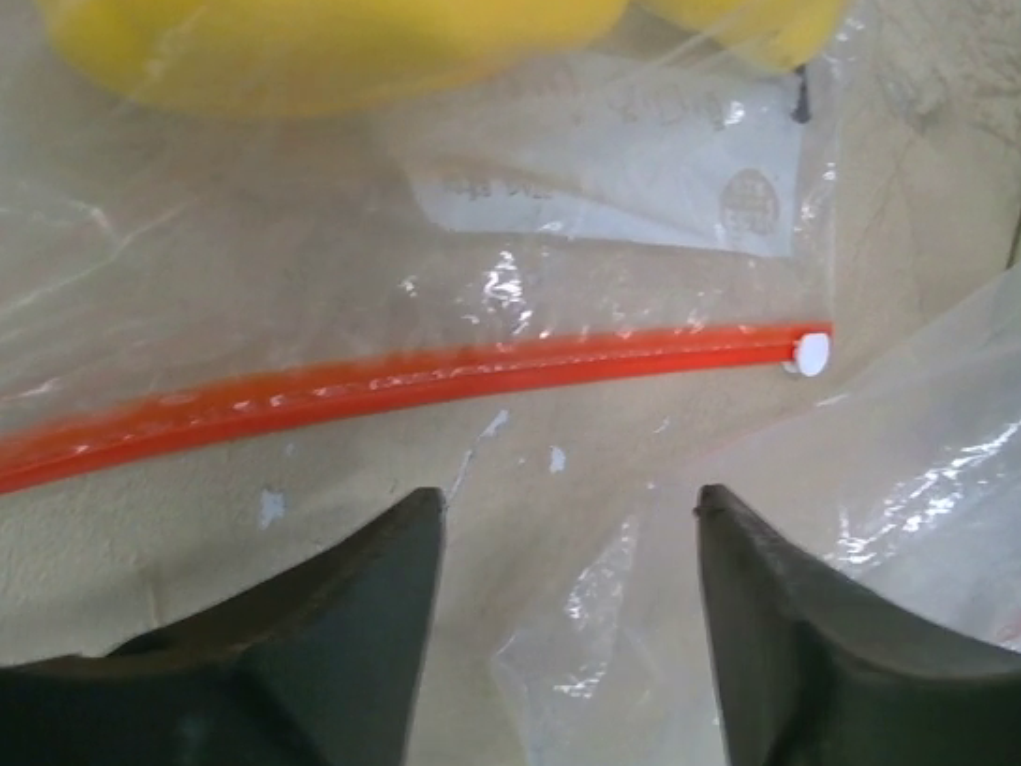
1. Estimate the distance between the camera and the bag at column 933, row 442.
0.305 m
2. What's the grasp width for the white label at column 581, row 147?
0.046 m
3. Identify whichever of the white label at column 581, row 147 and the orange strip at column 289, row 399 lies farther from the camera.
The white label
